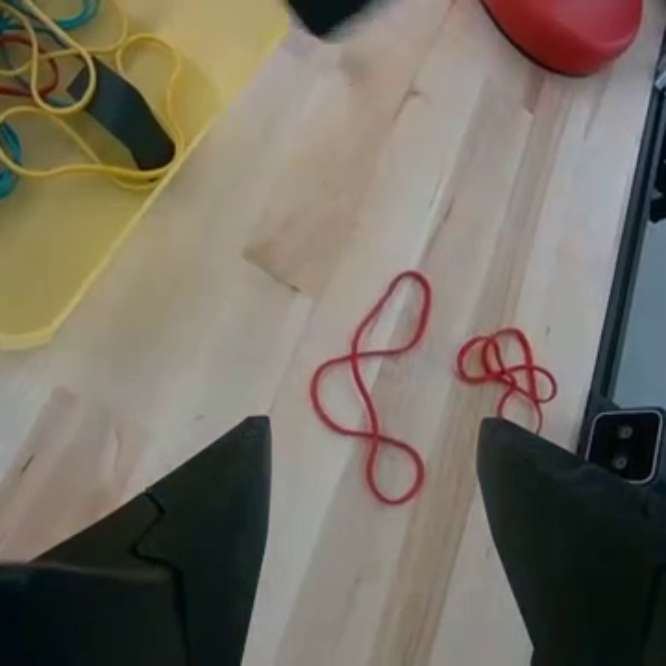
Hit the red disc located at column 570, row 34 sideways toward the nearest side edge of the frame. Which way is that, right or left?
right
If someone wants to set a spoon beside the red disc located at column 570, row 34 on the same side as the gripper, which side, right or left, in the camera's view should they use?
left
